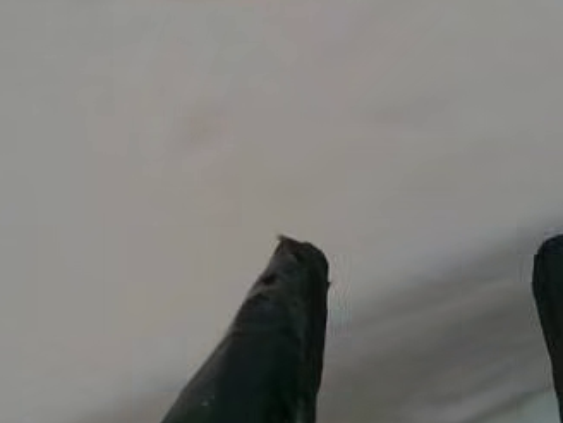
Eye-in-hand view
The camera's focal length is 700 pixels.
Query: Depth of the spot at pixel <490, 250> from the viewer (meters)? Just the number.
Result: 0.374
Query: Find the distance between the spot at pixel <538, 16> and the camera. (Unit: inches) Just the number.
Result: 16.0
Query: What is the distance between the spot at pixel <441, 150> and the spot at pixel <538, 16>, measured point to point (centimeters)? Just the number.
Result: 10.5
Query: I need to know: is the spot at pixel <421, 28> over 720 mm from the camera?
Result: no
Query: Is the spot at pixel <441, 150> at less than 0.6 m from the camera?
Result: yes
